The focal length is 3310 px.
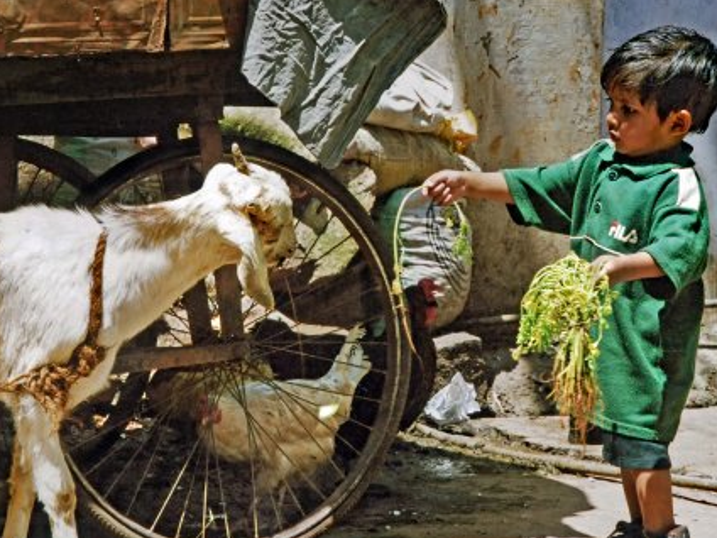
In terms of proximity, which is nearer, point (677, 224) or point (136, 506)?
point (677, 224)

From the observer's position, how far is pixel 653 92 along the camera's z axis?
10.2 metres

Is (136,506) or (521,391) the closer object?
(136,506)

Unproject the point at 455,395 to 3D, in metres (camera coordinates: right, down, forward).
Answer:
(0.48, 0.62, 16.23)

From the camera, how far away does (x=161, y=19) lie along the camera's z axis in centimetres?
1074

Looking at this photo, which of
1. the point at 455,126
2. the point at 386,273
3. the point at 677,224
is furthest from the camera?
the point at 455,126

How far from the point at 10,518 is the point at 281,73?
1.79 metres

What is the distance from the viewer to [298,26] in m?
10.9

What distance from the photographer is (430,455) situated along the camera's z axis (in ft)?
49.3

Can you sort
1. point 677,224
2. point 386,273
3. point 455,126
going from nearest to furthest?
point 677,224 < point 386,273 < point 455,126

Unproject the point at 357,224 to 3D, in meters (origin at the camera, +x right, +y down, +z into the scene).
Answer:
(0.00, -0.16, 11.85)

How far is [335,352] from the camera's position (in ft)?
44.1

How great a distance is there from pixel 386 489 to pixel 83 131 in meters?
2.20

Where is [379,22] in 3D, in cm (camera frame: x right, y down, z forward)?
(7, -82, 1108)

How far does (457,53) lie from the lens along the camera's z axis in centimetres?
1676

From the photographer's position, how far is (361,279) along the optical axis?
41.9 ft

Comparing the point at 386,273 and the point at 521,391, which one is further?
the point at 521,391

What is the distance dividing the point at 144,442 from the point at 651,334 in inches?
114

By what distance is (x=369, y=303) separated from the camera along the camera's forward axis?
516 inches

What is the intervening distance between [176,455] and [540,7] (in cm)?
411

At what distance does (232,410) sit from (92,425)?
1029mm

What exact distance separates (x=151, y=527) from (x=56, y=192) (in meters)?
2.21

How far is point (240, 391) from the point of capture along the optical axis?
478 inches
